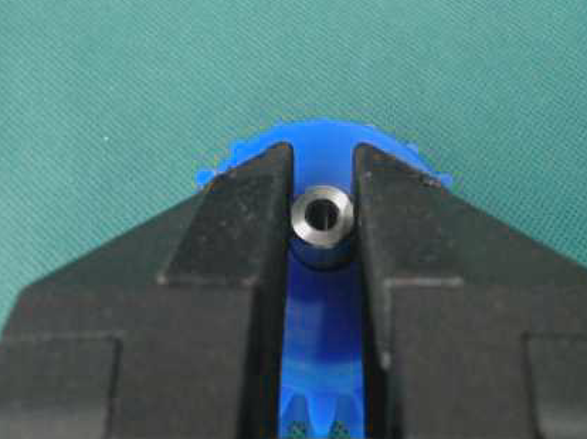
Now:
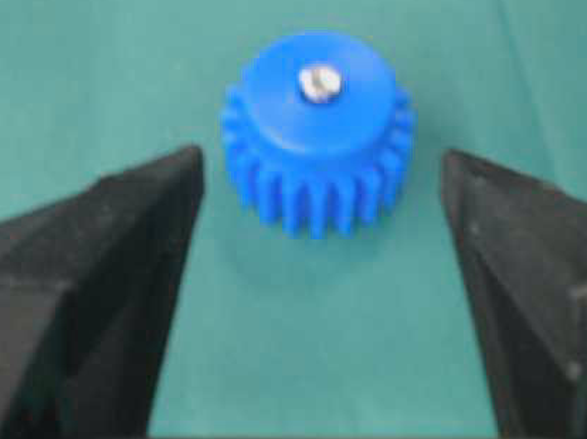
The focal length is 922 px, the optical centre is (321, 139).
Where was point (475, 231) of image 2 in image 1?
on the gripper
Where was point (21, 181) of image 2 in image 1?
out of view
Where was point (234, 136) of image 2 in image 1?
hidden
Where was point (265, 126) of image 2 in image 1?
hidden
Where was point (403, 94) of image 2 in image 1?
hidden
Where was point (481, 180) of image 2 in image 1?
on the gripper
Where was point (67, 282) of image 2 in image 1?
on the gripper
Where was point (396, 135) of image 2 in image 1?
hidden
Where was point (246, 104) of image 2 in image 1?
hidden
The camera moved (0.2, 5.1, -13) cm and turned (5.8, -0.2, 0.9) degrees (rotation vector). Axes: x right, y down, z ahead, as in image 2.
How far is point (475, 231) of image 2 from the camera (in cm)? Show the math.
In image 1: it moves with the camera, so can't triangulate
Depth by eye: about 14.4 cm
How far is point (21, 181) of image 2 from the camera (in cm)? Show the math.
In image 1: out of view, so can't triangulate
Depth by eye: about 32.5 cm
